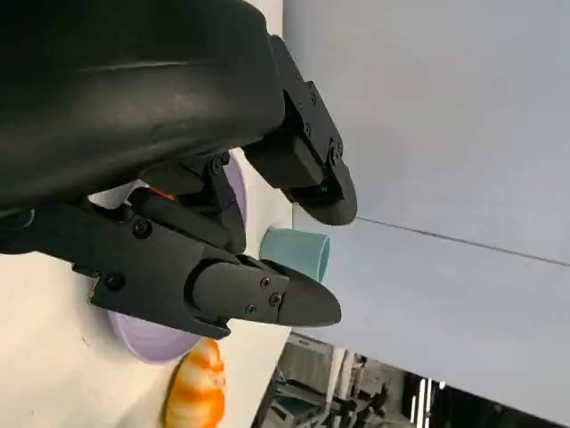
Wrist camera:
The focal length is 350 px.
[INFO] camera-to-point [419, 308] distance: 26.8 inches
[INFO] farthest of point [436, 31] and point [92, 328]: point [436, 31]
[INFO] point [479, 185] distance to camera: 20.0 inches
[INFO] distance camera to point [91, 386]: 10.3 inches
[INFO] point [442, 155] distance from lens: 19.9 inches
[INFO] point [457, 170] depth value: 20.1 inches
